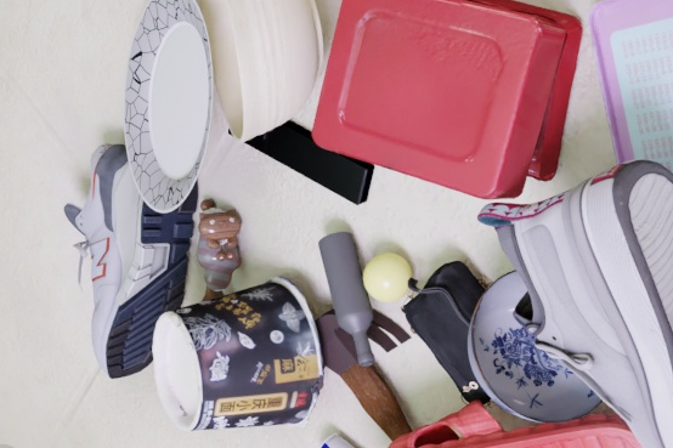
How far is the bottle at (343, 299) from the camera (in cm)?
91.4
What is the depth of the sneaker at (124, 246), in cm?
108.8
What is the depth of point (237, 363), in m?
0.92
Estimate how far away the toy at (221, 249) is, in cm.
102.5
